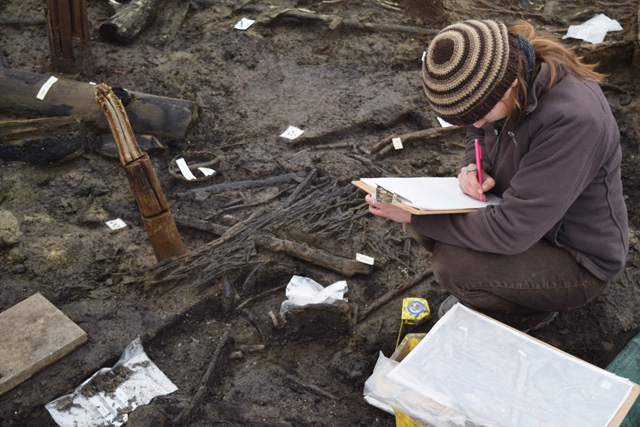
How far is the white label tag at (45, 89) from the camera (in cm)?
534.8
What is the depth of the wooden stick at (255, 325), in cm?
351.0
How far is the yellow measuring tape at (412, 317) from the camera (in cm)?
331.9
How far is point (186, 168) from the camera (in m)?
4.934
